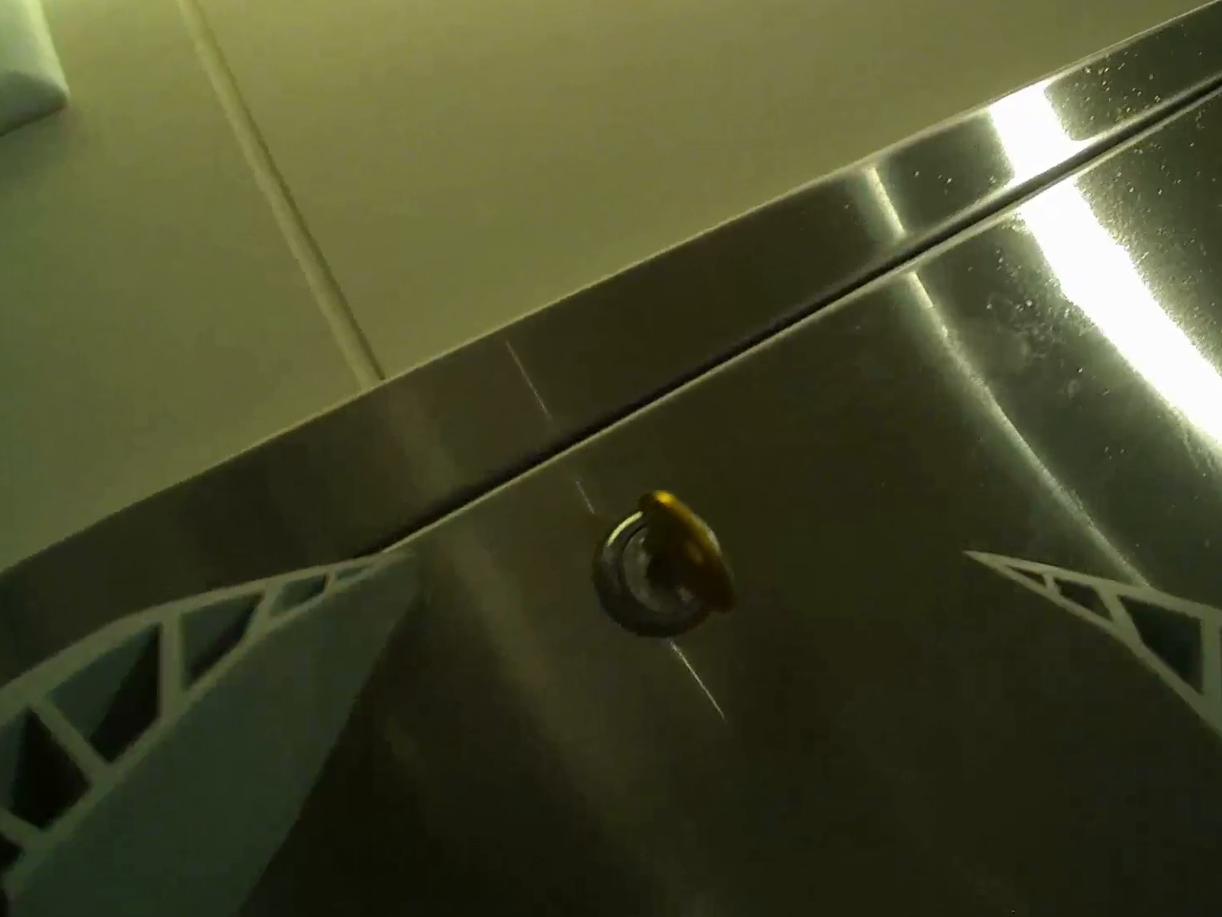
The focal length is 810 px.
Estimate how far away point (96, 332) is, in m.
0.134
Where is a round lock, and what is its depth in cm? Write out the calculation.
Pixel: (647, 583)
Edge pixels: (617, 622), (711, 529)
Size in pixels = sqrt((711 - 617)^2 + (622 - 529)^2) = 132 px
Actual size ≈ 2.3 cm
Depth = focal length * actual size / size in pixels = 810 * 2.3 / 132 = 14.1 cm
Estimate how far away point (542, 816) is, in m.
0.122
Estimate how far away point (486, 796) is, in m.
0.121
